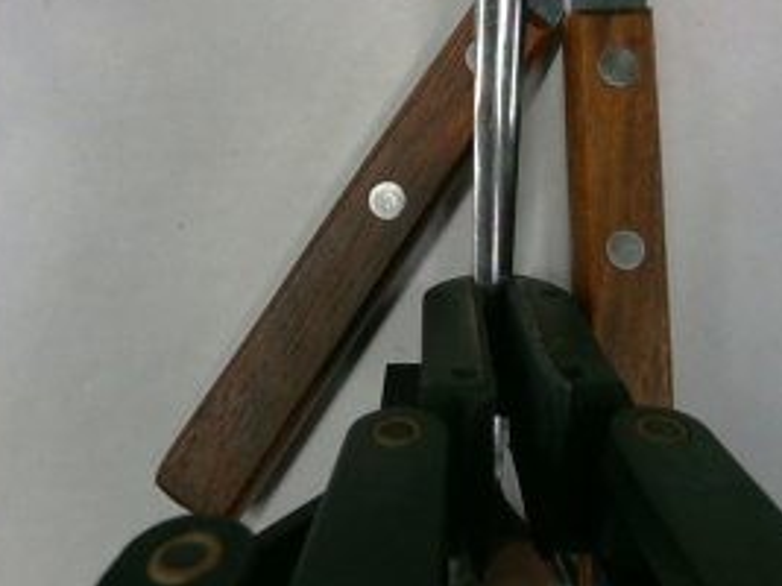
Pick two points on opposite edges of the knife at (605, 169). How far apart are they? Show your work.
True size ~ 1.4 cm
Edge pixels: (568, 172), (659, 167)
Size in pixels = sqrt((659 - 568)**2 + (172 - 167)**2) = 91 px
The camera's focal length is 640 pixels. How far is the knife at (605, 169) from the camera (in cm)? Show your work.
Distance from the camera = focal length * true size / size in pixels = 640 * 1.4 / 91 = 9.8 cm
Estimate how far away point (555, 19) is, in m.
0.100
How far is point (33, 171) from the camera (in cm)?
11.3
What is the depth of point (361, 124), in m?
0.110
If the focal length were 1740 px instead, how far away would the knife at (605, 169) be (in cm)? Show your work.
Distance from the camera = focal length * true size / size in pixels = 1740 * 1.4 / 91 = 26.8 cm
